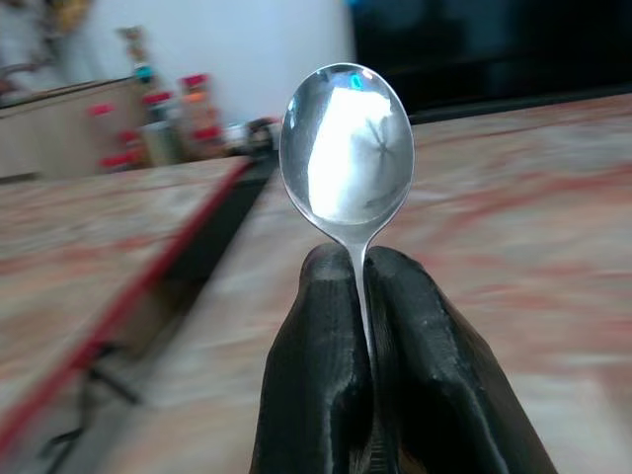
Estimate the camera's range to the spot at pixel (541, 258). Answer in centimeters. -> 29.4 centimeters
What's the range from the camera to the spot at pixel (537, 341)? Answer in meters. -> 0.227 meters
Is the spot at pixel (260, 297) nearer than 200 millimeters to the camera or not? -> no
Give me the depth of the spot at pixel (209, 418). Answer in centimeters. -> 23.1 centimeters
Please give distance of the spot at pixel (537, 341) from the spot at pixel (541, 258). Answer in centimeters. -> 9.0 centimeters
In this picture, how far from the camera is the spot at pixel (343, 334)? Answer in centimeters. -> 6.3 centimeters
